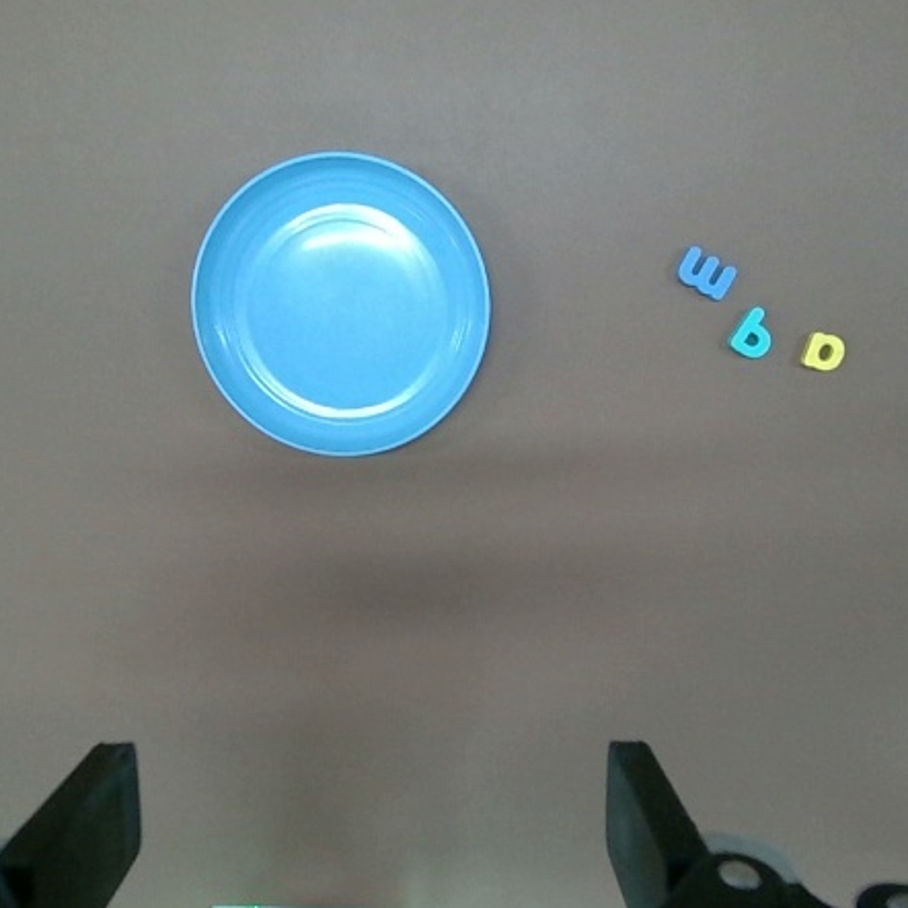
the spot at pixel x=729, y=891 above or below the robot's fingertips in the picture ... below
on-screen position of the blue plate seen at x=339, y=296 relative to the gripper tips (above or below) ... above
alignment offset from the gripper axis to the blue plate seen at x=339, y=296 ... left: 4.9 centimetres, up: 13.9 centimetres
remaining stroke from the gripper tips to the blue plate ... 39.2 centimetres
